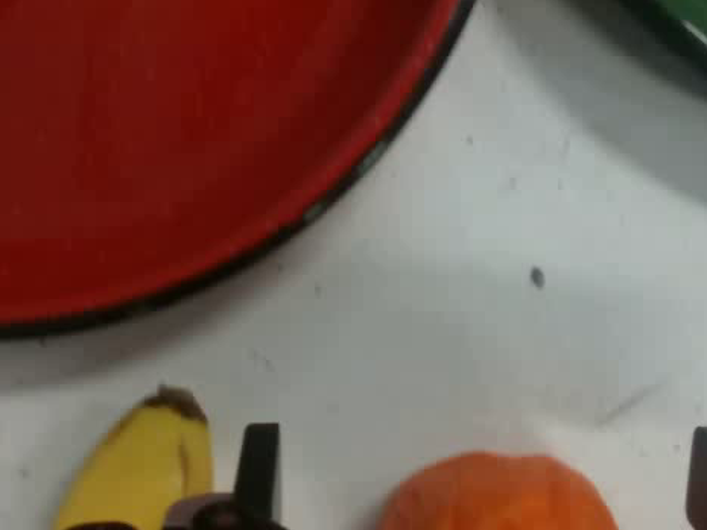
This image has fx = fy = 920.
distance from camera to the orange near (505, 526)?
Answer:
Approx. 177 mm.
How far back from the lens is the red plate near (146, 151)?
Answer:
Approx. 232 mm.
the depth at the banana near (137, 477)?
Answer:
Approx. 198 mm.
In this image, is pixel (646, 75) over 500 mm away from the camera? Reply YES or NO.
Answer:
NO.
